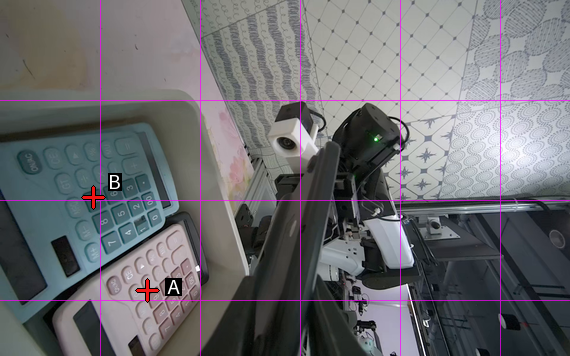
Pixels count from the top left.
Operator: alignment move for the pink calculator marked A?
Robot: 15.5 centimeters to the left and 13.0 centimeters down
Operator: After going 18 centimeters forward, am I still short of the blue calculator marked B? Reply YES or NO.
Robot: NO
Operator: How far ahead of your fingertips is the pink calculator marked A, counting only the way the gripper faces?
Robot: 8.8 centimeters
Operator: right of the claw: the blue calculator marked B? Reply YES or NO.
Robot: NO
